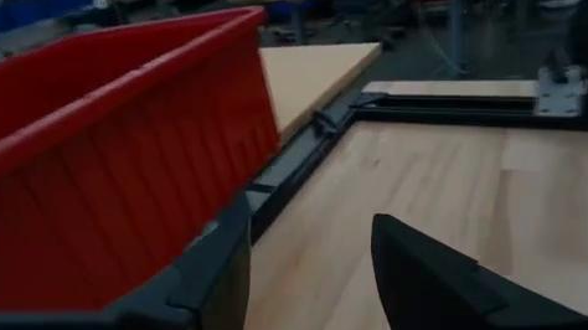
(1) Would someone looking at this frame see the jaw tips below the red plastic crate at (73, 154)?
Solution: Yes.
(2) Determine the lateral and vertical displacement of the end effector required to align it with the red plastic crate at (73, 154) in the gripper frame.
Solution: 7.0 inches left / 1.7 inches down.
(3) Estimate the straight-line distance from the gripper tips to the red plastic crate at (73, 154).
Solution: 10.7 inches.
